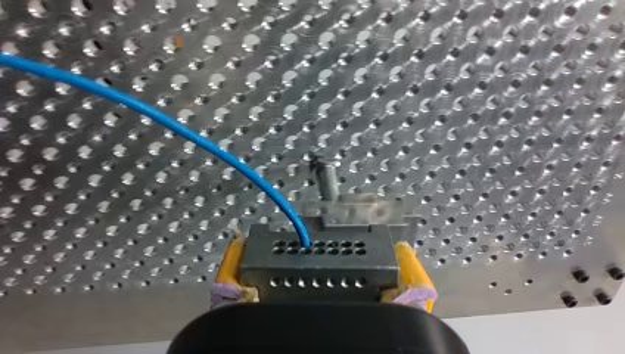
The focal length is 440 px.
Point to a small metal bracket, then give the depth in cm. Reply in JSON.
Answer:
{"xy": [357, 214], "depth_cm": 13.5}

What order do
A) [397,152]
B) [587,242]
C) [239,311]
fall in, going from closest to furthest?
1. [239,311]
2. [397,152]
3. [587,242]

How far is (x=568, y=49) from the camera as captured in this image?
0.823 feet

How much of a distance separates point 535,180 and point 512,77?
8.3 cm

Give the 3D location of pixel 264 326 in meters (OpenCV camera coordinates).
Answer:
(-0.009, 0.024, 0.078)

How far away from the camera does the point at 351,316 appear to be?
3.18 inches

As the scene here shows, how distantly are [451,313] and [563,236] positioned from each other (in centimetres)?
10.8

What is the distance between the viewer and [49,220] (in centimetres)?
28.6

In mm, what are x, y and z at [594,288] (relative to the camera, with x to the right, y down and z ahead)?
(236, 83, 375)

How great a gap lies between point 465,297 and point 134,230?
0.262m

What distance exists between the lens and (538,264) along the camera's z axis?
13.85 inches

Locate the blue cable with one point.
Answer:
(168, 121)

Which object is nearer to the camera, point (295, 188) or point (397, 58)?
point (397, 58)

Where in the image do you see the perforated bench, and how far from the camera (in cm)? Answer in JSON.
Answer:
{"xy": [478, 111], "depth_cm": 26.8}

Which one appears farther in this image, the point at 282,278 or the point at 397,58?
the point at 397,58

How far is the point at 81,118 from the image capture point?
250 millimetres

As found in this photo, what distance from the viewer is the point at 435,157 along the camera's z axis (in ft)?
0.936

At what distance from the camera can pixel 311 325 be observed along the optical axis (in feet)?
0.258

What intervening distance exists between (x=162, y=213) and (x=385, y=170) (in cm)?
14.8

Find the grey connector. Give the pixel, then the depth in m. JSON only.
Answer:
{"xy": [320, 255], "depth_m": 0.119}

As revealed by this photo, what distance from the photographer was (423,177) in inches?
11.57
